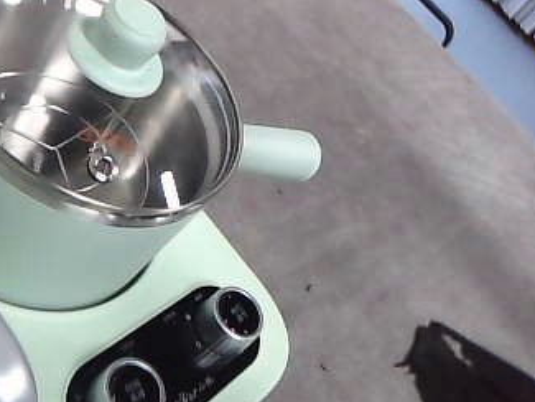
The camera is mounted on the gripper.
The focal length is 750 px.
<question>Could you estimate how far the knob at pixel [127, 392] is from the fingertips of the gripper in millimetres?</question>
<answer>234 mm</answer>
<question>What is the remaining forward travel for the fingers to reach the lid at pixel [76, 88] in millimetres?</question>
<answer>232 mm</answer>
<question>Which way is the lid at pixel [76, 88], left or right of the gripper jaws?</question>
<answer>left</answer>
